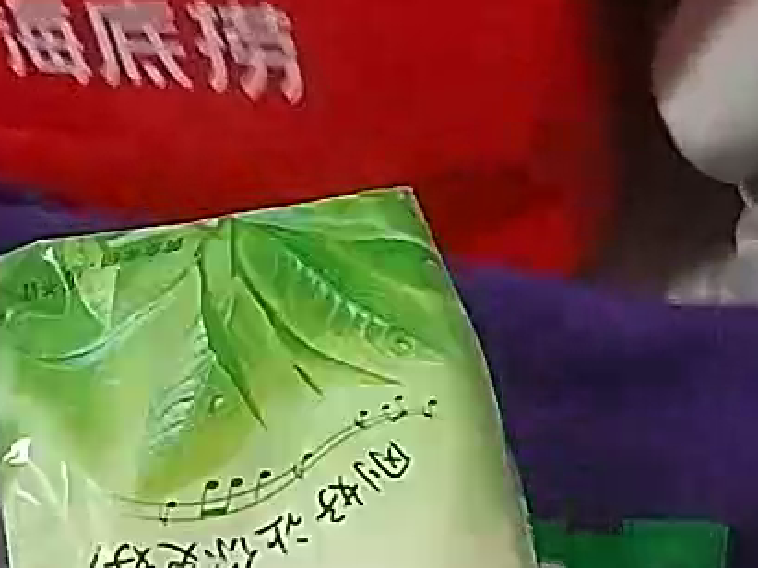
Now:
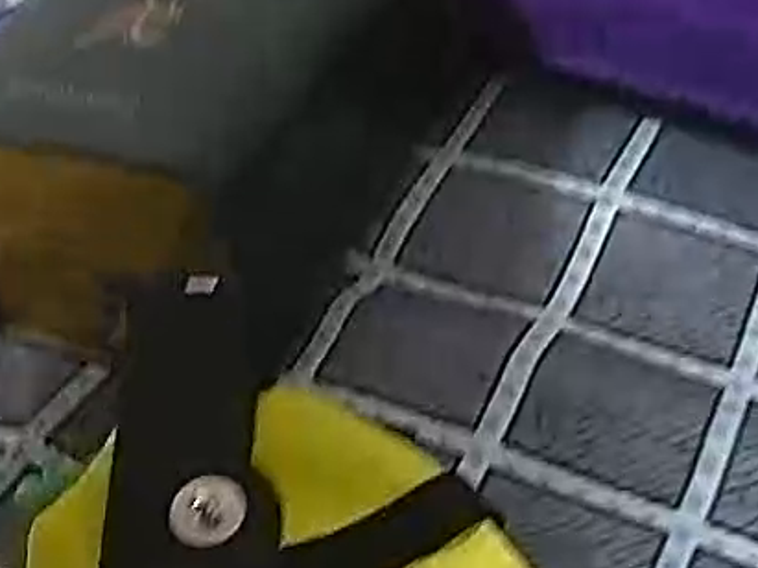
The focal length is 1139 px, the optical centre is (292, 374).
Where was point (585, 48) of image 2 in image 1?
out of view
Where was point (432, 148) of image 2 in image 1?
out of view
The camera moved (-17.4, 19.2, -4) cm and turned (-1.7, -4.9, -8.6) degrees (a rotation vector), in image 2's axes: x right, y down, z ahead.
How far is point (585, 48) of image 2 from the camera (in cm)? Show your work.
Same point in image 1: out of view, so can't triangulate
Depth ≈ 26.6 cm
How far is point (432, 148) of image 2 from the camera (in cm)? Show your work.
Same point in image 1: out of view, so can't triangulate
Depth ≈ 27.7 cm
